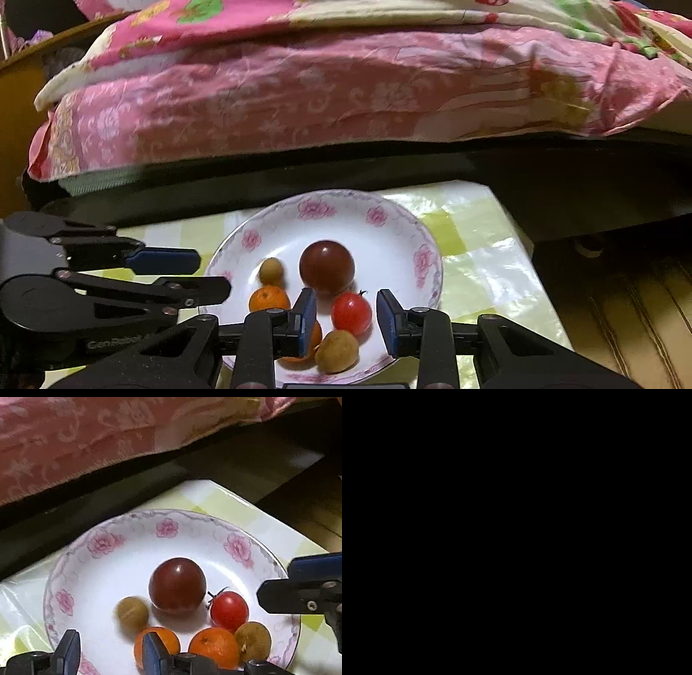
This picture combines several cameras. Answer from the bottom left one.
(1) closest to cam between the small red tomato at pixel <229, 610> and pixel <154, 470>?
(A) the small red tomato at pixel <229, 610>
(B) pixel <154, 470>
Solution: (A) the small red tomato at pixel <229, 610>
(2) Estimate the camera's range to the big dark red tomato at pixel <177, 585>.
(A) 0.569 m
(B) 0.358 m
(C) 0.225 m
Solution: (C) 0.225 m
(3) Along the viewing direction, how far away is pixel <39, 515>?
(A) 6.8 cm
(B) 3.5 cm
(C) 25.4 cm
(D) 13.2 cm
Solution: (C) 25.4 cm
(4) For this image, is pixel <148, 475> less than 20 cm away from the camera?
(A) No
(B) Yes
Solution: (A) No
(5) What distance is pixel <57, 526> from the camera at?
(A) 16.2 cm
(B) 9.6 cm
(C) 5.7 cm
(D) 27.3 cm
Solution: (D) 27.3 cm
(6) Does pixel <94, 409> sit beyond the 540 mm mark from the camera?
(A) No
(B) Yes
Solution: (A) No
